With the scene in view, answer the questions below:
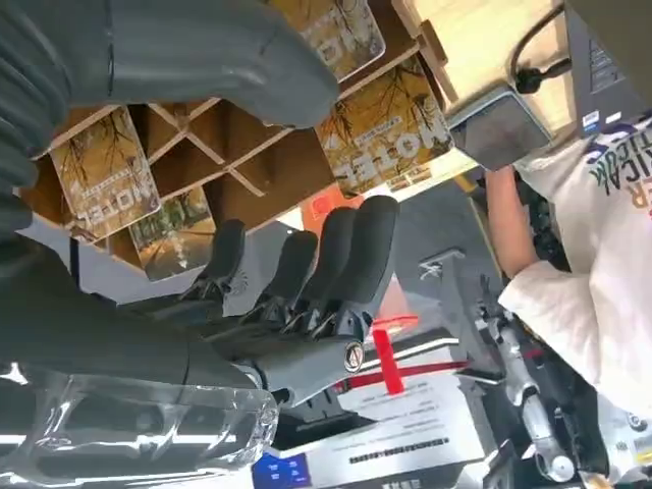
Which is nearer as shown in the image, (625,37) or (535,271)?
(625,37)

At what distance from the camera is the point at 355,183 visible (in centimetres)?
20.2

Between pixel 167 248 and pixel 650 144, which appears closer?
pixel 167 248

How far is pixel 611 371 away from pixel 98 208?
82.7cm

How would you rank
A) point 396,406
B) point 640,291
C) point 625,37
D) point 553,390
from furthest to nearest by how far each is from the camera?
point 396,406 → point 553,390 → point 640,291 → point 625,37

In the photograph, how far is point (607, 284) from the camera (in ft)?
2.459

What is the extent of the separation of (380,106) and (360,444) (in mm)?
5622

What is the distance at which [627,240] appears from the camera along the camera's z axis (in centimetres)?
74.2

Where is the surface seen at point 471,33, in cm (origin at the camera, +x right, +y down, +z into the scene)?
(11.3, -16.5, 34.2)

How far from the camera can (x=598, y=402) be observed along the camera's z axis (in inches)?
61.44

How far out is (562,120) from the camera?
502 millimetres

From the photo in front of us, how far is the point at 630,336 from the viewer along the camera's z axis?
724 millimetres

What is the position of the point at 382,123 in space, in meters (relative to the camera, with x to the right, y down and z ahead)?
(0.025, -0.054, 0.196)

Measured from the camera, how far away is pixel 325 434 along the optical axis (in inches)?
47.36

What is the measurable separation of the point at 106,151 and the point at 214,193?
0.061m

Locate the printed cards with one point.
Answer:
(384, 127)

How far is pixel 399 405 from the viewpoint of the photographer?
5.140m

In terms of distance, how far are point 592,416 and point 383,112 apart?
1.797 m
